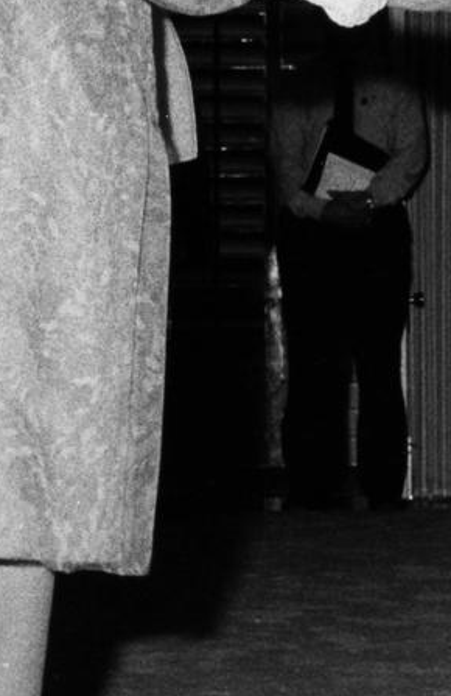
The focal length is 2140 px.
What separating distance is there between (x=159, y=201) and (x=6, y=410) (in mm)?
242

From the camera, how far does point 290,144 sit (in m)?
5.56

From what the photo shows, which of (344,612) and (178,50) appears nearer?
(178,50)

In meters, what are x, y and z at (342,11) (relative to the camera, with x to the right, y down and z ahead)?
(0.11, -0.32, 2.02)

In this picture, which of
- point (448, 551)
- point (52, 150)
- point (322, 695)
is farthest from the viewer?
point (448, 551)

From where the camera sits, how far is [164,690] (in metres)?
3.17

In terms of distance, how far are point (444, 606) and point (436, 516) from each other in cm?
136

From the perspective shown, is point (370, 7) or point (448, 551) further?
point (448, 551)

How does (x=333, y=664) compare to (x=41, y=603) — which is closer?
(x=41, y=603)

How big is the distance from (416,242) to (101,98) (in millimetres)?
3912

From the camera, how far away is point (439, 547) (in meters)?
4.71

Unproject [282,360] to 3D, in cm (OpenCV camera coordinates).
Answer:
(16, 4, 622)

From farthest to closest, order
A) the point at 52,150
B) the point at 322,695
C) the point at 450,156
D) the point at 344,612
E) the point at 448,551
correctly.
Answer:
the point at 450,156 > the point at 448,551 > the point at 344,612 > the point at 322,695 > the point at 52,150

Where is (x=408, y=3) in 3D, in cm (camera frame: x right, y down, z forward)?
(18, -34, 213)

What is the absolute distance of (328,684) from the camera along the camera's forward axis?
3221mm

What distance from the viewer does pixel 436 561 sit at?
4.50 m

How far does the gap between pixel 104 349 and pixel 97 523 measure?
149 millimetres

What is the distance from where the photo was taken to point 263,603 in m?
3.98

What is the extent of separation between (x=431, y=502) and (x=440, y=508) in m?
0.21

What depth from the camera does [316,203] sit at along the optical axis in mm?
5510

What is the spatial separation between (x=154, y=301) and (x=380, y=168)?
3658mm

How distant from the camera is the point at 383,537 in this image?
4.87 meters

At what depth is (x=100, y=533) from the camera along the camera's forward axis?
186cm
